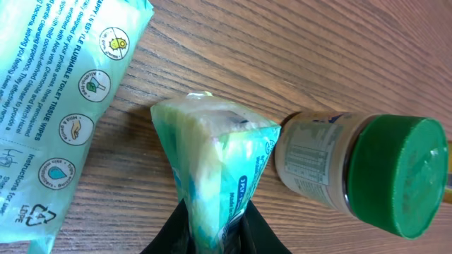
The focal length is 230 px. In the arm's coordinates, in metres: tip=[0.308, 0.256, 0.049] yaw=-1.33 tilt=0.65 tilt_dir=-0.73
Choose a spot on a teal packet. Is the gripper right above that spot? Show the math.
Teal packet: pixel (69, 38)
Where the gripper would land: (177, 176)
Error right in the image ≈ -0.052 m
Error up in the image ≈ 0.068 m
Image right, in the arm's axes = (cos(yaw), sin(yaw)) = (cos(-1.33), sin(-1.33)) = (0.238, -0.971)
Image up, in the arm's axes = (-sin(yaw), cos(yaw)) = (0.971, 0.238)
Move = error right × image right + error up × image up = -0.052 × (0.238, -0.971) + 0.068 × (0.971, 0.238) = (0.054, 0.067) m
Target = tip + move = (0.308, 0.256) + (0.054, 0.067) = (0.362, 0.323) m
Length of the move = √(0.054² + 0.067²) = 0.086 m
Lined up (within 0.02 m)? 0.086 ≥ 0.02, so no
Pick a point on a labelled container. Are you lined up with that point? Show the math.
Labelled container: pixel (361, 161)
Where the gripper would land: (177, 176)
Error right in the image ≈ 0.075 m
Error up in the image ≈ 0.015 m
Image right, in the arm's axes = (cos(yaw), sin(yaw)) = (cos(-1.33), sin(-1.33)) = (0.238, -0.971)
Image up, in the arm's axes = (-sin(yaw), cos(yaw)) = (0.971, 0.238)
Move = error right × image right + error up × image up = 0.075 × (0.238, -0.971) + 0.015 × (0.971, 0.238) = (0.032, -0.069) m
Target = tip + move = (0.308, 0.256) + (0.032, -0.069) = (0.340, 0.187) m
Length of the move = √(0.032² + (-0.069)²) = 0.076 m
Lined up (within 0.02 m)? 0.076 ≥ 0.02, so no
